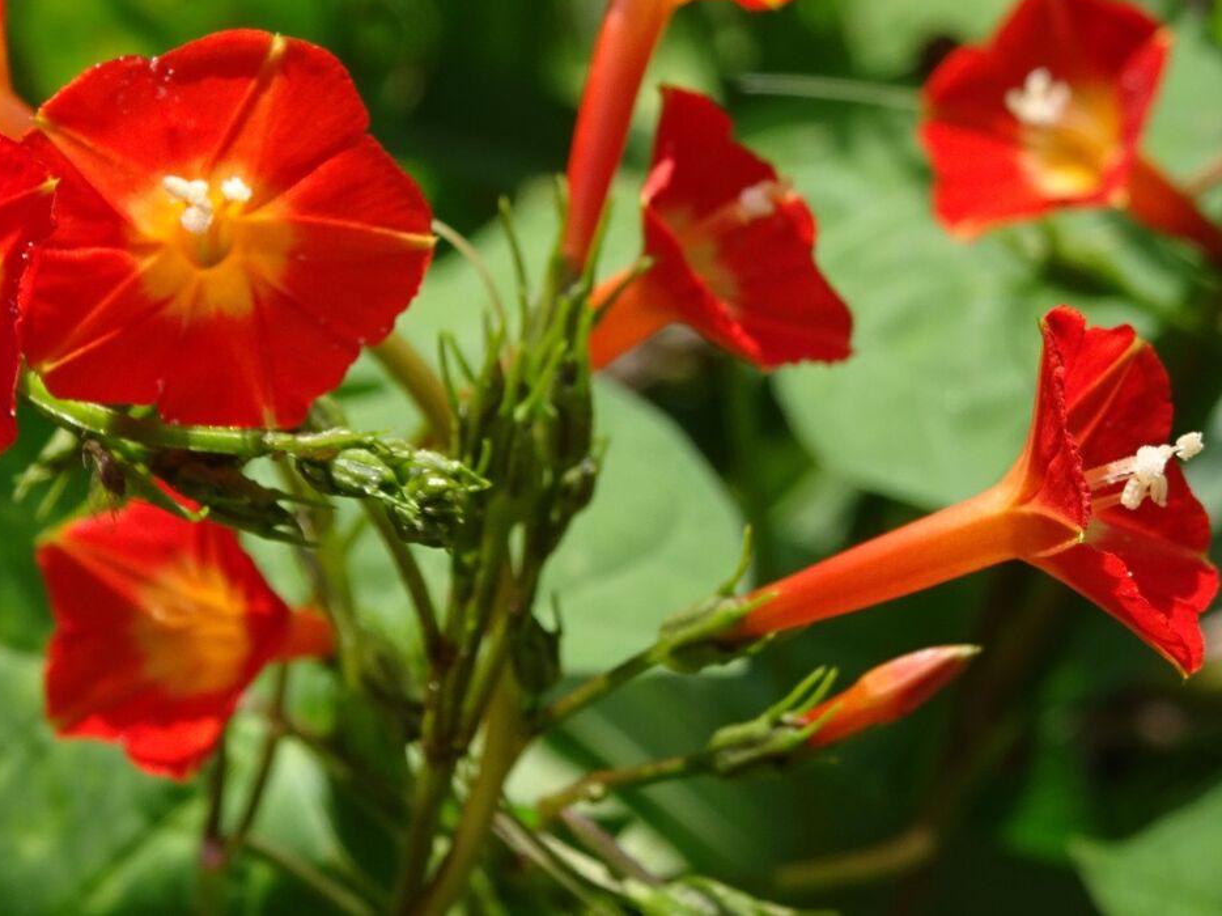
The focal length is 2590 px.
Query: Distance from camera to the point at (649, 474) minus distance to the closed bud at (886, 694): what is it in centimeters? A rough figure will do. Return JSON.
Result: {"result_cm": 4}
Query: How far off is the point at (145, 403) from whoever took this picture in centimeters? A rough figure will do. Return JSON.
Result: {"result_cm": 12}
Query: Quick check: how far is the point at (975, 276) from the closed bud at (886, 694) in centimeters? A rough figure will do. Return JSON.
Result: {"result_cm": 7}
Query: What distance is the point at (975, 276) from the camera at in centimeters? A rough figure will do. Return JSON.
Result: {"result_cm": 19}
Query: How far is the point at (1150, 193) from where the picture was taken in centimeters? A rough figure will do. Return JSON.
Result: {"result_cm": 18}
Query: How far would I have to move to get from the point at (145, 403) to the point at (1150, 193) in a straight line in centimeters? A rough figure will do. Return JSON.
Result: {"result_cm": 9}
